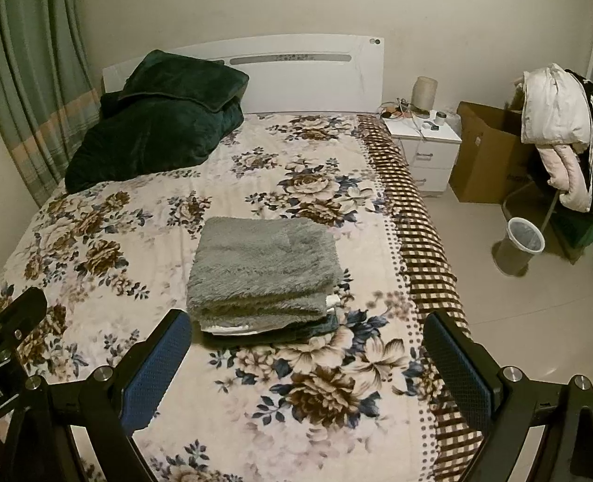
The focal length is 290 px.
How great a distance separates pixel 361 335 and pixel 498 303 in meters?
1.04

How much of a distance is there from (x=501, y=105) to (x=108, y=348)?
2488 mm

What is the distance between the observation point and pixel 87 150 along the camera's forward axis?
42.65 inches

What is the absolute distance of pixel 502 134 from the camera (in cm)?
124.4

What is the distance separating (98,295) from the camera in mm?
706

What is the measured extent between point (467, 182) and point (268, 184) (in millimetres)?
1312

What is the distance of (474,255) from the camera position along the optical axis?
1381mm

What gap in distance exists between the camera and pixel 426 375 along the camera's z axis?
1.766 feet

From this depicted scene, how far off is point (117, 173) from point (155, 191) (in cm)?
27.9

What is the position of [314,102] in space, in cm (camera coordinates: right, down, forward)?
(10.1, -79.1, 149.6)

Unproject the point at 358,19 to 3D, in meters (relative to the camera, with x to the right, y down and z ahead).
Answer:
(0.329, -1.211, 1.197)

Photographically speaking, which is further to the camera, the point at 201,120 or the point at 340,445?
the point at 201,120

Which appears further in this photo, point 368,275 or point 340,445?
point 368,275

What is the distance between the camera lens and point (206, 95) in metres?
1.21

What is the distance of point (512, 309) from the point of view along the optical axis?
1137 mm

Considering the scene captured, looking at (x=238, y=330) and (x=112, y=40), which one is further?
(x=112, y=40)

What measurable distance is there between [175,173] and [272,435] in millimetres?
1035

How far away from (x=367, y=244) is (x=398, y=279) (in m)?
0.15

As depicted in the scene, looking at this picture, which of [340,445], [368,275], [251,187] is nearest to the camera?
[340,445]

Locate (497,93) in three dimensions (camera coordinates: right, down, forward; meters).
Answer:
(1.388, -1.012, 1.429)

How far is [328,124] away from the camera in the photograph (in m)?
1.39

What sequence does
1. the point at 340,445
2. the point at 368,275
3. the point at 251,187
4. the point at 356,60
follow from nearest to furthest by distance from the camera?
1. the point at 340,445
2. the point at 368,275
3. the point at 251,187
4. the point at 356,60

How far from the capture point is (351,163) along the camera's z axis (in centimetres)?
112.2
